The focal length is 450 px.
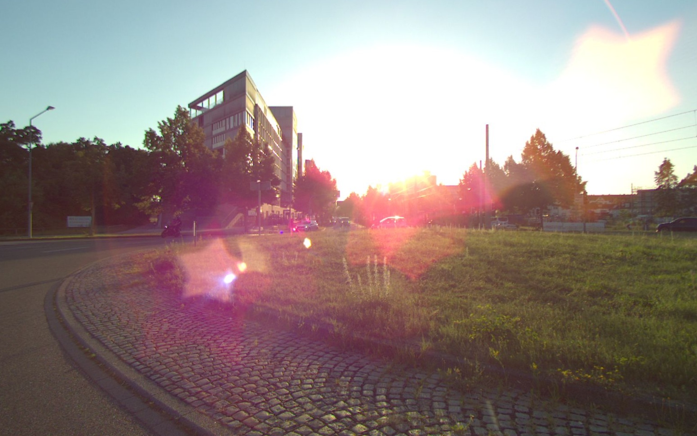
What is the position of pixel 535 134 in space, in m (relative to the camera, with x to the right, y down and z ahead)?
(29.15, -12.81, 72.14)

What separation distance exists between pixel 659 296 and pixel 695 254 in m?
6.58

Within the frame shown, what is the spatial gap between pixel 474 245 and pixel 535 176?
59.6 m

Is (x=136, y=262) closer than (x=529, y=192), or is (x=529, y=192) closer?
(x=136, y=262)

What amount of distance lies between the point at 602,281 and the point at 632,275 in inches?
41.8

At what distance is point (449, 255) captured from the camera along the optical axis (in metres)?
12.1

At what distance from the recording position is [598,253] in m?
11.9

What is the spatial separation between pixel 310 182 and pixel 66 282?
70.4 m

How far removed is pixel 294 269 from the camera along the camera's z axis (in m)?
9.67

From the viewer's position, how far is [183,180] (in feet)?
145

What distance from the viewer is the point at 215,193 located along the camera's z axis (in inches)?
1826

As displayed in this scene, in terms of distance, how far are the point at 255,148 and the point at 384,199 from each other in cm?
3259

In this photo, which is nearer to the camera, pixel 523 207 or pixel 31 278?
pixel 31 278

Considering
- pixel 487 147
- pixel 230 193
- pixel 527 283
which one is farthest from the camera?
pixel 230 193

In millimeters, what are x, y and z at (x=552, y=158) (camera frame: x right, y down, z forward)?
(30345, -8696, 69037)

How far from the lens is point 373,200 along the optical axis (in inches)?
3158

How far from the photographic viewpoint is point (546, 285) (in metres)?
7.30

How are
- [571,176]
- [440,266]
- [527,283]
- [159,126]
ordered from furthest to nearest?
[571,176] → [159,126] → [440,266] → [527,283]

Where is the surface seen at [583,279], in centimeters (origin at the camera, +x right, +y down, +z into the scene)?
(403, 102, 809)

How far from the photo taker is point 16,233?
46.0 meters

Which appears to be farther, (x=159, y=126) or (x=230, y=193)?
(x=230, y=193)

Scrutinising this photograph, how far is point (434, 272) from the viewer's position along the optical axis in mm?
9076

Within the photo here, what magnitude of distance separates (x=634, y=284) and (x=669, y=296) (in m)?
1.24
